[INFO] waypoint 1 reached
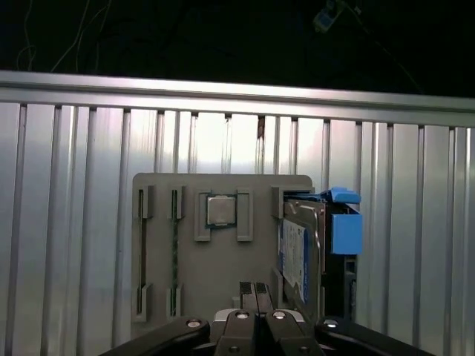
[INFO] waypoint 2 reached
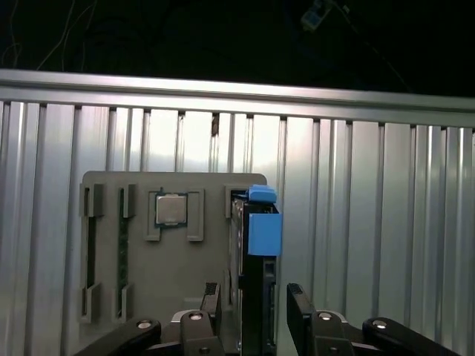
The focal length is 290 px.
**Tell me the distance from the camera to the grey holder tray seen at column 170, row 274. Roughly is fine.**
13 in.

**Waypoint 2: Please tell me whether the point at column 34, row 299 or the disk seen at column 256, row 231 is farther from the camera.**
The point at column 34, row 299.

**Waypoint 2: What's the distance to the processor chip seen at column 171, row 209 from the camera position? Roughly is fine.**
13 in.

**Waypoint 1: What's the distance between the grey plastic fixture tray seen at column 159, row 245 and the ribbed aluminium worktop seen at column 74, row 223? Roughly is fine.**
4 in.

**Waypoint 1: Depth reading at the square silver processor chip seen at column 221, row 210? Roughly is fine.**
13 in.

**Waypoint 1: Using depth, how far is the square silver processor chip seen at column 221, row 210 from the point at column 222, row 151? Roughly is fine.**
3 in.

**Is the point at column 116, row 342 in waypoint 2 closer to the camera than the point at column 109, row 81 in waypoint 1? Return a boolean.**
True

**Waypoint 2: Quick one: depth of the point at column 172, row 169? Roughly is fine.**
13 in.

